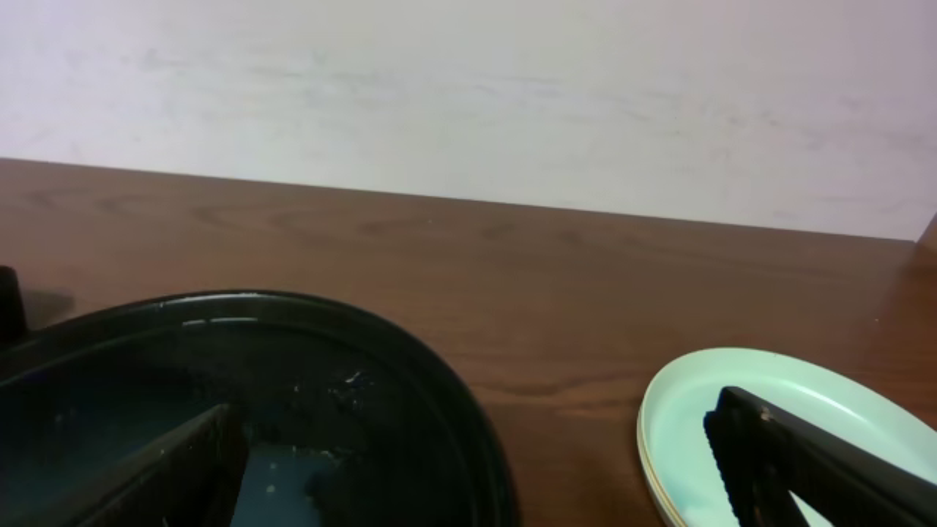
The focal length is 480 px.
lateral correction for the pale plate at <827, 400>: right
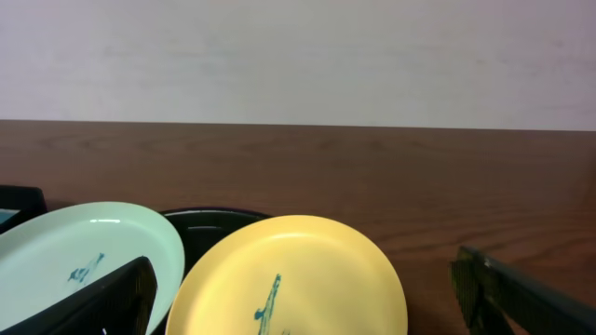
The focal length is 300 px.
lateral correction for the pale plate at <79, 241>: left
